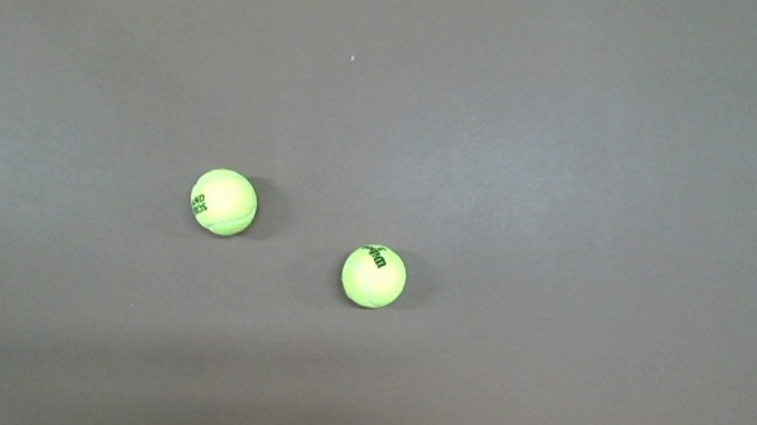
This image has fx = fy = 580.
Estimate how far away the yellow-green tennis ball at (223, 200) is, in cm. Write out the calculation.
Physical span ≈ 6.8 cm
Opposite edges: (223, 168), (223, 235)
Apparent span = 235 - 168 = 67 px
Depth = focal length × physical span / apparent span = 580 × 6.8 / 67 = 58.9 cm
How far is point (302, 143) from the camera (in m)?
0.647
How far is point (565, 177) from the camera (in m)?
0.653
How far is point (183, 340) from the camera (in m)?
0.664
